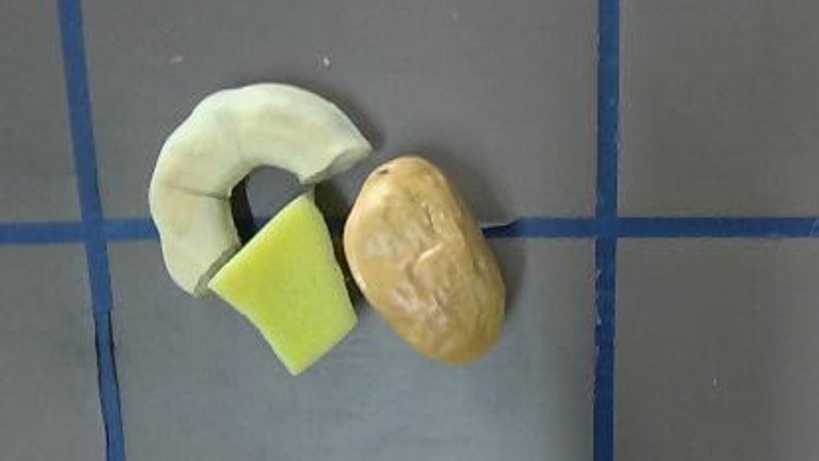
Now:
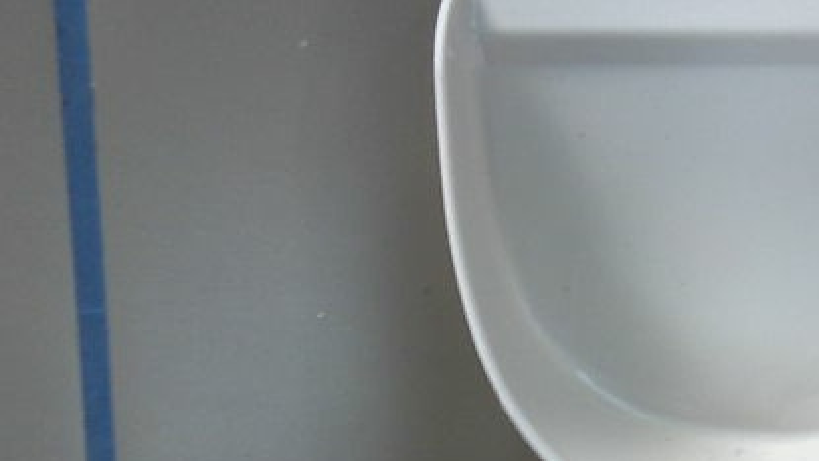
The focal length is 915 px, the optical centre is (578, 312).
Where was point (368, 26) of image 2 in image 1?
out of view
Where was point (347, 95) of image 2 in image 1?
out of view
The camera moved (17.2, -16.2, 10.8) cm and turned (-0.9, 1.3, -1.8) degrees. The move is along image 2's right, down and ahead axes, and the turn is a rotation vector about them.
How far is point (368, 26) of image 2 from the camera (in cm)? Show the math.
Same point in image 1: out of view, so can't triangulate
Estimated depth ≈ 29.0 cm
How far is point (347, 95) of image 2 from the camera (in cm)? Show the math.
Same point in image 1: out of view, so can't triangulate
Estimated depth ≈ 29.3 cm
